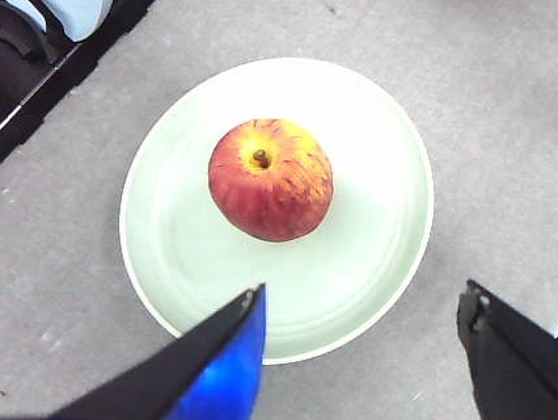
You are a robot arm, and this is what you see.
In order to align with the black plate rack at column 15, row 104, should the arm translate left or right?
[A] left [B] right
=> A
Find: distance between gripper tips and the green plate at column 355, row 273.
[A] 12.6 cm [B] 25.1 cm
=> B
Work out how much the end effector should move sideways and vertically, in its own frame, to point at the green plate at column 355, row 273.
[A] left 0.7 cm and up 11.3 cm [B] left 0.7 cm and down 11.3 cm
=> B
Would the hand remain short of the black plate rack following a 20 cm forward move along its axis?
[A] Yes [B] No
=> A
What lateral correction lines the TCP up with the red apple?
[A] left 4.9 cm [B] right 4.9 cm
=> A
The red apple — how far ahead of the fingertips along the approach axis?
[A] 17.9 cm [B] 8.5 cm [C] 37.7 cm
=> A
